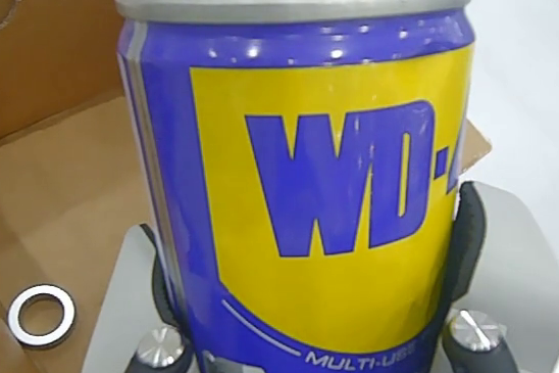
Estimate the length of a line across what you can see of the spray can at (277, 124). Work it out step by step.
Actual span ~ 5.6 cm
Opposite edges: (135, 124), (463, 124)
Span in the image = 463 - 135 = 328 px
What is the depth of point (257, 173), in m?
0.074
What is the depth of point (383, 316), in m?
0.091
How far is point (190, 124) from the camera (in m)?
0.074
